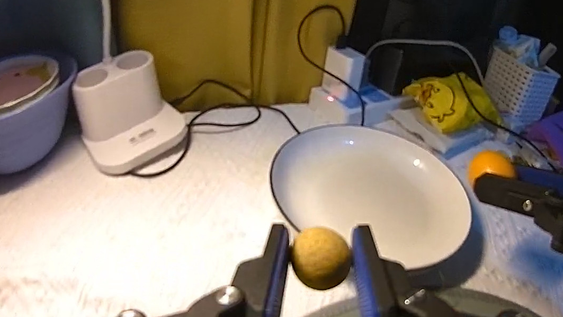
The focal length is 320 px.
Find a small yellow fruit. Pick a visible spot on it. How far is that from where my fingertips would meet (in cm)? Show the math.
Where the fingertips would meet: pixel (317, 239), depth ~ 13.1 cm
Small yellow fruit: pixel (321, 261), depth ~ 10.8 cm
Ahead = object depth - fingertip depth = 10.8 - 13.1 = -2.3 cm
Right of the fingertips ~ 0.1 cm
Down from the fingertips ~ 0.2 cm
Total distance = sqrt(ahead**2 + right**2 + down**2) = sqrt((-2.3)**2 + 0.1**2 + 0.2**2) = 2.3 cm
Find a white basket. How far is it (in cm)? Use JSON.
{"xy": [521, 90], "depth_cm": 42.2}
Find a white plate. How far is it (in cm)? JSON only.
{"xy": [339, 179], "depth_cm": 30.1}
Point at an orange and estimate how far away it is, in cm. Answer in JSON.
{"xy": [486, 163], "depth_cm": 18.5}
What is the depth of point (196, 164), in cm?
29.4
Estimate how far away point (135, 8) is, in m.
0.27
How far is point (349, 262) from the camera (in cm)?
11.4
